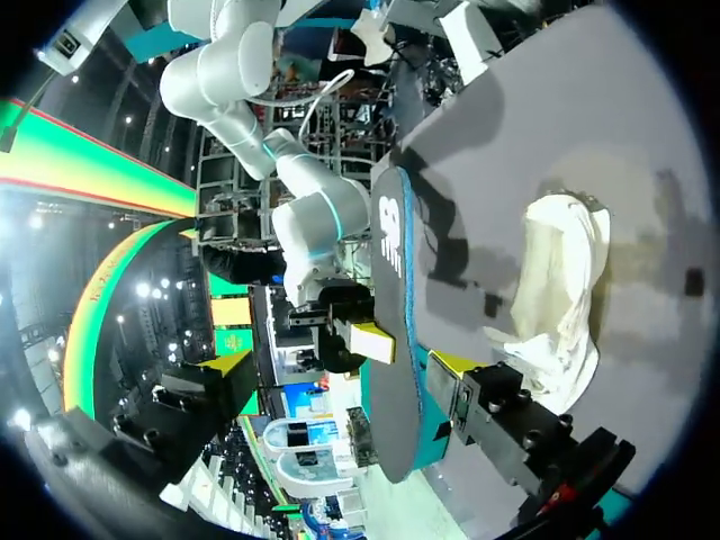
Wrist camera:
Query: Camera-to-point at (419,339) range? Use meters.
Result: approximately 0.64m
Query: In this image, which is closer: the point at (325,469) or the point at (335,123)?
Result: the point at (335,123)
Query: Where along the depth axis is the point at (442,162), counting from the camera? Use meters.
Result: approximately 0.47m
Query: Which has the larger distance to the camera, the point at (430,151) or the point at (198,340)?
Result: the point at (198,340)
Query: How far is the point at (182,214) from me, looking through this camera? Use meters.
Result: approximately 4.69m
